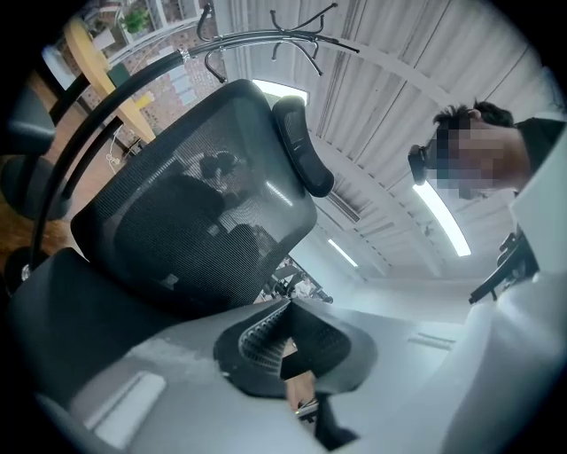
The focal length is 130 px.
viewer distance to the point at (x=393, y=238) = 2.3 m
nearer of the point at (x=358, y=254) and the point at (x=371, y=190) = the point at (x=371, y=190)
further back: the point at (x=386, y=176) or the point at (x=384, y=307) = the point at (x=384, y=307)
